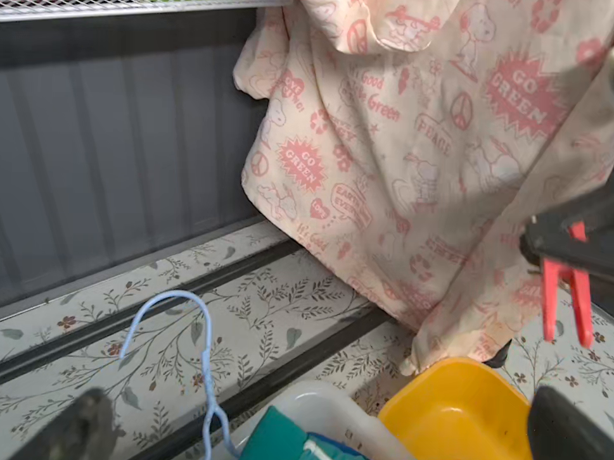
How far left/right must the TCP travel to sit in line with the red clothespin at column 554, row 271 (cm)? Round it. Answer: 11 centimetres to the right
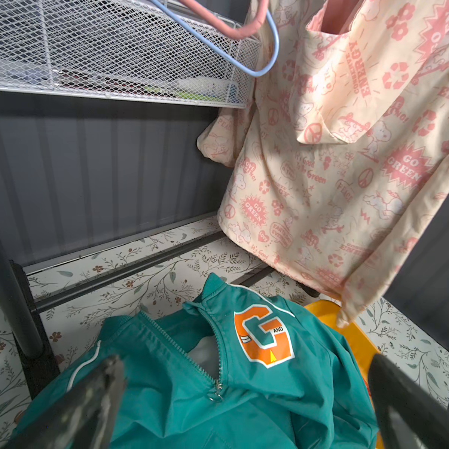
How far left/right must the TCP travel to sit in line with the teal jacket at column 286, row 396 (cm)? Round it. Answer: 5 centimetres to the right
